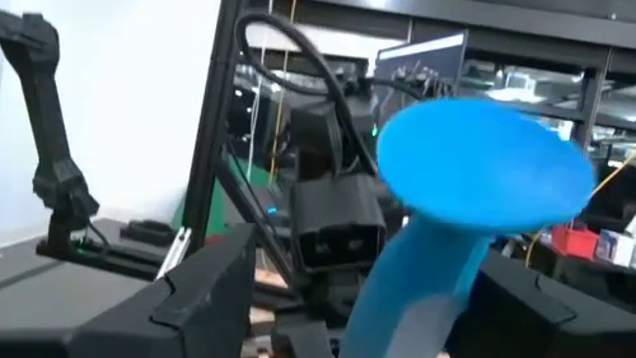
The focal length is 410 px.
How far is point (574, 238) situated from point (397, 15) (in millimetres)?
1980

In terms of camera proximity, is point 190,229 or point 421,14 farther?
point 421,14

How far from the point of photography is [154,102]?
3133mm

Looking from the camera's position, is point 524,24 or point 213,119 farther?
point 524,24

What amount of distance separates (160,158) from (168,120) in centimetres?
31.5

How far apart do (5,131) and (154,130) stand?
970mm

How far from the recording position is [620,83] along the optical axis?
322.2 cm

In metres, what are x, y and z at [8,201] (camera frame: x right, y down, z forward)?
(-2.051, 0.152, 2.634)

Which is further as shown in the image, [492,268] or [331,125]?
[331,125]

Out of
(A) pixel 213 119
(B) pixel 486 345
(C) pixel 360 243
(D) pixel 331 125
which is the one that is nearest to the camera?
(B) pixel 486 345

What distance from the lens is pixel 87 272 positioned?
729mm

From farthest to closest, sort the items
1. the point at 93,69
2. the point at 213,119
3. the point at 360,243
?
1. the point at 93,69
2. the point at 213,119
3. the point at 360,243

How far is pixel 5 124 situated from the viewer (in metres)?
2.521

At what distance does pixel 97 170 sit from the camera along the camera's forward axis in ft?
10.744

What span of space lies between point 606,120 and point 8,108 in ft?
14.110

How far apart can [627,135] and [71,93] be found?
421.6 centimetres

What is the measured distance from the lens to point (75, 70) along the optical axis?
270.2 cm

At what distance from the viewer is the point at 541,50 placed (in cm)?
320.6

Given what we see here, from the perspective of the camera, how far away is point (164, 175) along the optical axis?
3.269m

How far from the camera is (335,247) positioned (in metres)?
0.238

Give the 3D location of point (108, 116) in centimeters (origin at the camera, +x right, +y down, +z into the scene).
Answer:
(-164.1, -48.9, 314.2)

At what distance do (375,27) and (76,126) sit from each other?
2.442m

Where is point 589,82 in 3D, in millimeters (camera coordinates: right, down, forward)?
(2168, -775, 3316)
